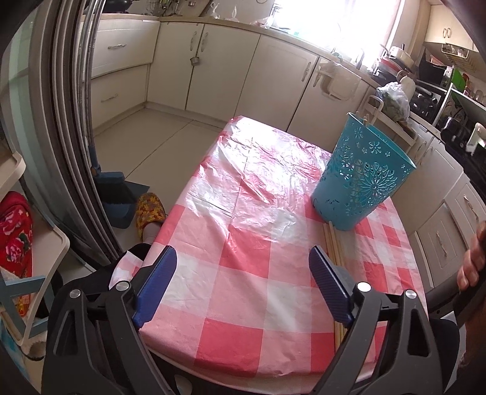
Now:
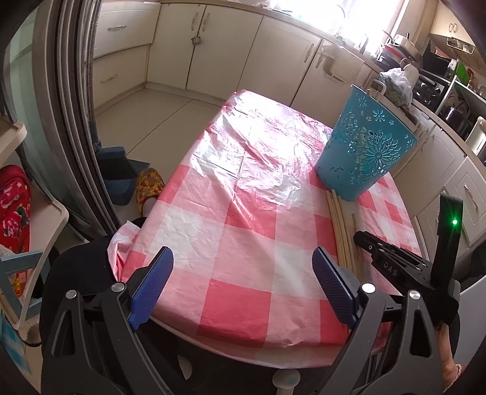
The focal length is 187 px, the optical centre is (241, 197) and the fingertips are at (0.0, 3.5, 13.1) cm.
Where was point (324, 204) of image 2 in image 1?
[320, 237]
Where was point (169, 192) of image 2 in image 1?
[164, 234]
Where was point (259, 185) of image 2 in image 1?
[253, 223]
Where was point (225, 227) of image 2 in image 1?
[220, 268]
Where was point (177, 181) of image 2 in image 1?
[173, 223]
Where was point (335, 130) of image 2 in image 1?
[331, 162]
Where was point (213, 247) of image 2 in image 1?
[207, 288]
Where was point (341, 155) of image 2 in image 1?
[337, 188]
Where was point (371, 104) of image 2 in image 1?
[367, 135]
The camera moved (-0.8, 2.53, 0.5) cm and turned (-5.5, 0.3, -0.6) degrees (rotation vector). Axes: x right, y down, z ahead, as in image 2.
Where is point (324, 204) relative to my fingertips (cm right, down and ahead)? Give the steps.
In image 1: (320, 237)
Lens distortion: too large to triangulate
Estimated depth ≈ 25.1 cm
Right of the camera ≈ 11.9 cm
Down from the camera ≈ 1.0 cm
Offset = (right, down, depth) − fingertips = (11.9, 1.0, 25.1) − (0.0, 3.5, 13.1) = (11.9, -2.5, 12.0) cm
Between the fingers? no
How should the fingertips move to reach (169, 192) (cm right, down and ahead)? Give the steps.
In image 1: (164, 234)
Lens distortion: too large to triangulate
Estimated depth ≈ 18.0 cm
Right of the camera ≈ -7.4 cm
Down from the camera ≈ -0.5 cm
Offset = (right, down, depth) − fingertips = (-7.4, -0.5, 18.0) − (0.0, 3.5, 13.1) = (-7.4, -4.0, 4.9) cm
Between the fingers? no
